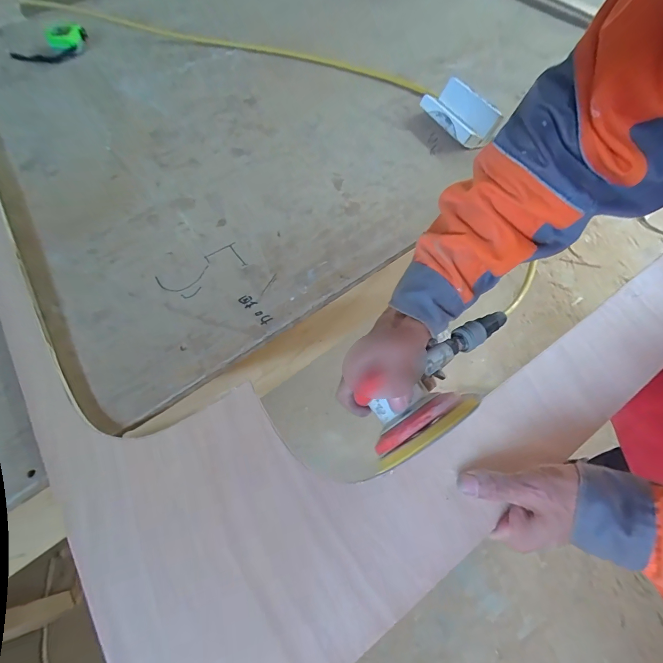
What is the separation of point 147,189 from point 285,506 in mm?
475

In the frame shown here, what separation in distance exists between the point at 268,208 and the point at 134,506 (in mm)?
391

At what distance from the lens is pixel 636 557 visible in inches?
10.32

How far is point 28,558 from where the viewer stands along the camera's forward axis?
518mm

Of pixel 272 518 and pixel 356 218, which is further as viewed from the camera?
pixel 356 218

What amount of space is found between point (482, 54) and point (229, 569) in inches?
38.81

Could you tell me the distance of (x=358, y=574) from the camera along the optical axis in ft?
0.935

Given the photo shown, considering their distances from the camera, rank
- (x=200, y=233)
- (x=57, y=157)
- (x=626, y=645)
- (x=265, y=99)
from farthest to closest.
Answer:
(x=626, y=645)
(x=265, y=99)
(x=57, y=157)
(x=200, y=233)

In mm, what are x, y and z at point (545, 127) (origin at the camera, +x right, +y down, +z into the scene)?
(178, -170, 282)

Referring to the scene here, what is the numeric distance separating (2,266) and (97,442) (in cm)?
28.1

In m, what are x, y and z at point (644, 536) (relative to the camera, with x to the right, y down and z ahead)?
(0.232, 0.152, 0.252)

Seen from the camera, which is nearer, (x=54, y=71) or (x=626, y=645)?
(x=54, y=71)

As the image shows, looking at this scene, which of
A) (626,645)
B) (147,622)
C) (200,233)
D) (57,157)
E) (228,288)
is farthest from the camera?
(626,645)

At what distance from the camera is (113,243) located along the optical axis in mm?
461

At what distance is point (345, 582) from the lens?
0.926 ft

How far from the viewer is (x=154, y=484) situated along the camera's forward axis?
1.011 ft

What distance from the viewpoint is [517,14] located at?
833 mm

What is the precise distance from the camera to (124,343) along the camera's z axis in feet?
1.267

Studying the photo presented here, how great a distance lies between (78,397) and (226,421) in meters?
0.160

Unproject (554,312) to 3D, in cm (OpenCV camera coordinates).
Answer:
(90.5, -7.9, 137.8)

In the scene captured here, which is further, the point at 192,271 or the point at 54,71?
the point at 54,71

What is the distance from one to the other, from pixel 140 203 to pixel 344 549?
51.0cm

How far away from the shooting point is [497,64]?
2.321ft
